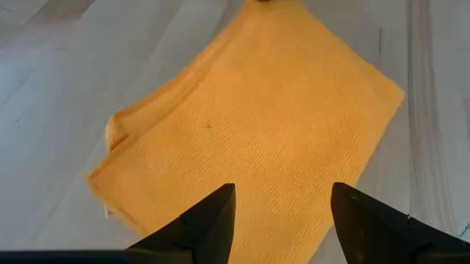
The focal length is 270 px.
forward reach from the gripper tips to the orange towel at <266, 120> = 10.9 centimeters
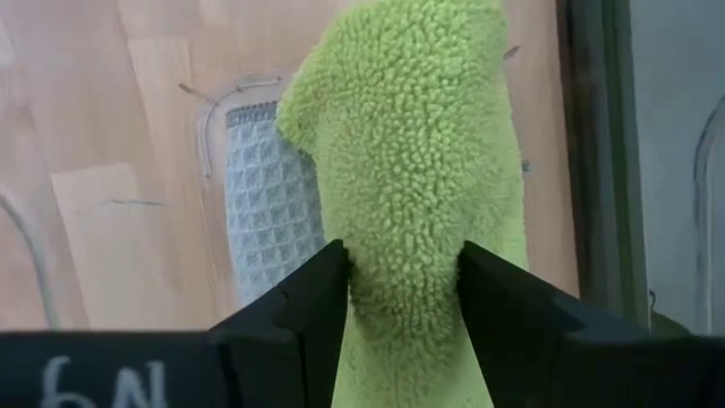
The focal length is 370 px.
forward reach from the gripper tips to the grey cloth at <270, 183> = 4.5 centimeters
